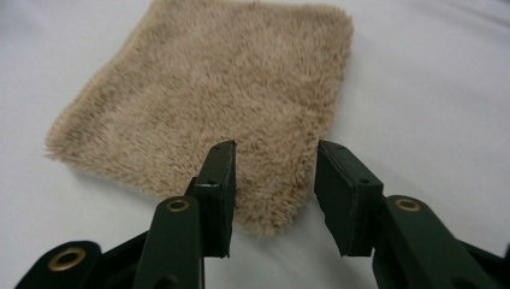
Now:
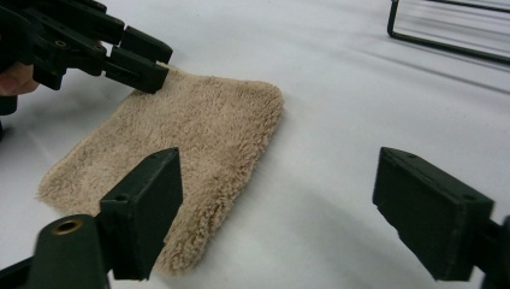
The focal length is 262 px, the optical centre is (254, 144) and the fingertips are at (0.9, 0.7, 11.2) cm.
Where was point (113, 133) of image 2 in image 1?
[136, 70]
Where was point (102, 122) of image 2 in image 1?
[115, 56]
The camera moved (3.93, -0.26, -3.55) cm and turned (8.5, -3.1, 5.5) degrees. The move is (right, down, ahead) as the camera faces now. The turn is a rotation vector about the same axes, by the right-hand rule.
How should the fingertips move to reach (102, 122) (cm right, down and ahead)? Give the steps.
Same point in image 1: (115, 56)
Lens distortion: small
Without the rotation = (115, 56) rotated by (-8.5, 3.1, -5.5) degrees = (131, 111)
Parallax in x = 131 - 102 = 29 px
Pixels from centre = 131 - 254 = -123 px
Depth = (focal length × move right - pixels from centre × move ahead) / parallax = (262 × 3.93 - (-123) × (-3.55)) / 29 = (1029.66 - 436.65) / 29 = 593.01 / 29 = 20.4 cm
Right of the camera = (x - centre x) × depth / focal length = (102 - 254) × 20.4 / 262 = -11.8 cm
Down from the camera = (y - centre y) × depth / focal length = (122 - 144) × 20.4 / 262 = -1.7 cm
Offset = (right, down, depth) - fingertips = (-11.8, -1.7, 20.4) - (0.9, 0.7, 11.2) = (-12.7, -2.4, 9.2) cm
Between the fingers? no
